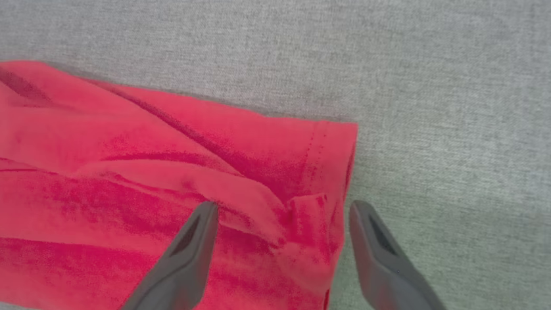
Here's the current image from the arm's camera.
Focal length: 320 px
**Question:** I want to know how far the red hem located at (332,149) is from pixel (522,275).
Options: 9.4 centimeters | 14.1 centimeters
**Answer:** 9.4 centimeters

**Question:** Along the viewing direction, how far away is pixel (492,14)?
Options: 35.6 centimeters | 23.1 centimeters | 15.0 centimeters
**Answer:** 15.0 centimeters

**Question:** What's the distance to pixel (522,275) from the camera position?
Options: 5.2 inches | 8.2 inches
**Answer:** 5.2 inches

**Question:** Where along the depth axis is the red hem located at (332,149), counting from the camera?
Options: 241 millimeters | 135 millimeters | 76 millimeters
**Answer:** 135 millimeters

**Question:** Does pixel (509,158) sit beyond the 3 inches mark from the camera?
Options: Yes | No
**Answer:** Yes

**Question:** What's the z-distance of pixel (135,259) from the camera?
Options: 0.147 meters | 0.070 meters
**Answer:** 0.147 meters

